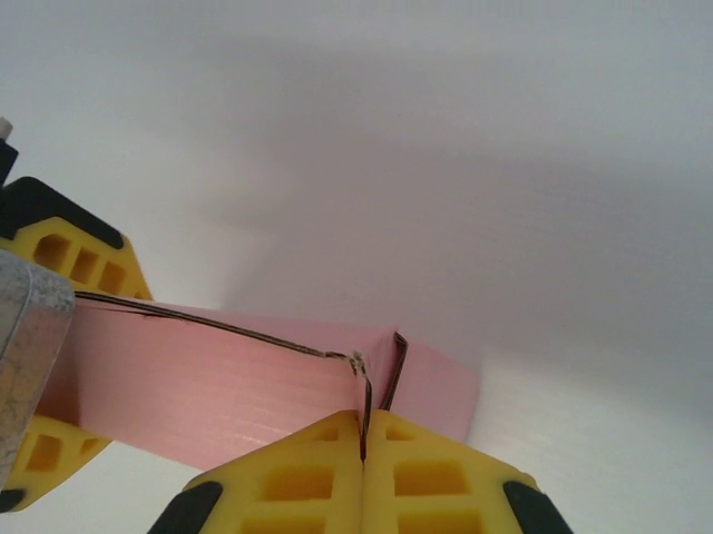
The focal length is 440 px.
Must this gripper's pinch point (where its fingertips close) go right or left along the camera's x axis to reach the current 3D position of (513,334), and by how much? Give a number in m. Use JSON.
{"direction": "right", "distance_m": 0.064}

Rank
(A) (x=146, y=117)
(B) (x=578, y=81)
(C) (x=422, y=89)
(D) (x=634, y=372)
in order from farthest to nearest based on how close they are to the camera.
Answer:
(A) (x=146, y=117) > (C) (x=422, y=89) > (B) (x=578, y=81) > (D) (x=634, y=372)

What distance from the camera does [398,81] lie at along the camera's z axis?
239mm

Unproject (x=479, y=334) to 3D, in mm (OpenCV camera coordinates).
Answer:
(53, 29, 189)

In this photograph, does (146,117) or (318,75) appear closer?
(318,75)

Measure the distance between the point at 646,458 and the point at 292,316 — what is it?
163mm

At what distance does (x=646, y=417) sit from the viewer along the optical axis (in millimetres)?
158

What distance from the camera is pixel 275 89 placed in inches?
10.82

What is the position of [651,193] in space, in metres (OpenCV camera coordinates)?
(0.119, -0.030, 0.175)

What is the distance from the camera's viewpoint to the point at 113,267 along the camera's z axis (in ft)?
0.482

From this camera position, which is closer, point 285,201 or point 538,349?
point 538,349

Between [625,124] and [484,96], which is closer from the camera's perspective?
[625,124]

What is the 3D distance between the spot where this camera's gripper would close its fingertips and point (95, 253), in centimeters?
10.6

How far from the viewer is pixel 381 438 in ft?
0.258

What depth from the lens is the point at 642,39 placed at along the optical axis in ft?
0.627

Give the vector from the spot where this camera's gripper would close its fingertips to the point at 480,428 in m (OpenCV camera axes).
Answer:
(0.050, 0.032, 0.086)

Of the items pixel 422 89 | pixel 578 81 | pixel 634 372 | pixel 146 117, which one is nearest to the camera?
pixel 634 372

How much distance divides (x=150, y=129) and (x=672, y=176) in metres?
0.319

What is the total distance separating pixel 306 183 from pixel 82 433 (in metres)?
0.160

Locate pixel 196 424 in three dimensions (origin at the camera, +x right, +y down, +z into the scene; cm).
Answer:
(-4.1, 4.0, 11.0)

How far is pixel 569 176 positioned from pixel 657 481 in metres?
0.122

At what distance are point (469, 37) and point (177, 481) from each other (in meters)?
0.284

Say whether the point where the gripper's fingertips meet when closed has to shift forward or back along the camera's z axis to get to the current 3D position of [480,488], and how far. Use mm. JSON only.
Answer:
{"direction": "back", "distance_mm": 31}

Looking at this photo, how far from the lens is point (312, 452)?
2.88 inches

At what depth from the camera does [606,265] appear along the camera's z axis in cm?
17.5

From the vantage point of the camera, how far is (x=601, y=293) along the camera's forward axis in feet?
0.571

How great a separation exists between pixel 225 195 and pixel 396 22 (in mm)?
143
